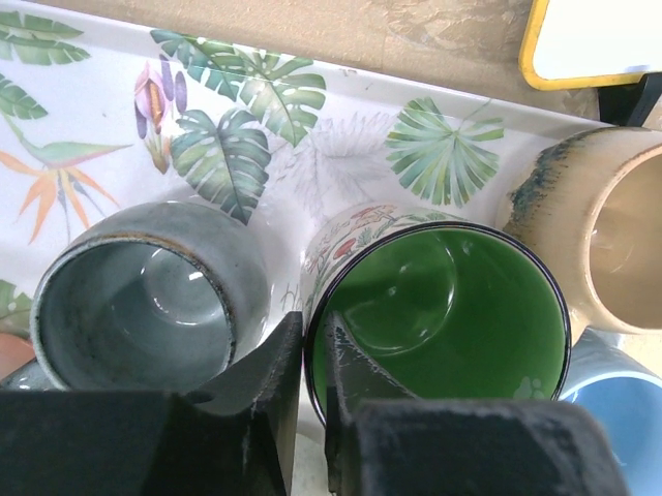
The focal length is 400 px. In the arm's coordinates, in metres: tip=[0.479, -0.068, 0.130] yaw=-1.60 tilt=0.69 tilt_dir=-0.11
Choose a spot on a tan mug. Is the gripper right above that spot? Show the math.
Tan mug: pixel (584, 207)
Going straight down, the gripper lands at: (313, 319)
Error right in the picture ≈ 0.113 m
Error up in the picture ≈ 0.040 m
Picture right, in the arm's axes = (cos(yaw), sin(yaw)) = (cos(-1.60), sin(-1.60)) = (-0.029, -1.000)
Picture up, in the arm's axes = (-sin(yaw), cos(yaw)) = (1.000, -0.029)
Move = error right × picture right + error up × picture up = 0.113 × (-0.029, -1.000) + 0.040 × (1.000, -0.029) = (0.037, -0.114) m
Goal = tip + move = (0.479, -0.068) + (0.037, -0.114) = (0.516, -0.182) m
Distance to move = √(0.037² + (-0.114)²) = 0.120 m
Lined up (within 0.02 m)? 0.120 ≥ 0.02, so no
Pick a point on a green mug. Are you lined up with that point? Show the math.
Green mug: pixel (451, 305)
Going straight down, the gripper lands at: (313, 319)
Error right in the picture ≈ 0.072 m
Error up in the picture ≈ -0.012 m (measured in the arm's xy plane; from this camera angle, the point appears above the landing spot)
Picture right, in the arm's axes = (cos(yaw), sin(yaw)) = (cos(-1.60), sin(-1.60)) = (-0.029, -1.000)
Picture up, in the arm's axes = (-sin(yaw), cos(yaw)) = (1.000, -0.029)
Move = error right × picture right + error up × picture up = 0.072 × (-0.029, -1.000) + (-0.012) × (1.000, -0.029) = (-0.014, -0.072) m
Goal = tip + move = (0.479, -0.068) + (-0.014, -0.072) = (0.465, -0.140) m
Distance to move = √((-0.014)² + (-0.072)²) = 0.073 m
Lined up (within 0.02 m)? 0.073 ≥ 0.02, so no
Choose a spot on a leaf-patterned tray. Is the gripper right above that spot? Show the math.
Leaf-patterned tray: pixel (125, 116)
Going straight down, the gripper lands at: (313, 319)
Error right in the picture ≈ -0.104 m
Error up in the picture ≈ 0.088 m
Picture right, in the arm's axes = (cos(yaw), sin(yaw)) = (cos(-1.60), sin(-1.60)) = (-0.029, -1.000)
Picture up, in the arm's axes = (-sin(yaw), cos(yaw)) = (1.000, -0.029)
Move = error right × picture right + error up × picture up = -0.104 × (-0.029, -1.000) + 0.088 × (1.000, -0.029) = (0.091, 0.101) m
Goal = tip + move = (0.479, -0.068) + (0.091, 0.101) = (0.570, 0.033) m
Distance to move = √(0.091² + 0.101²) = 0.136 m
Lined up (within 0.02 m)? 0.136 ≥ 0.02, so no
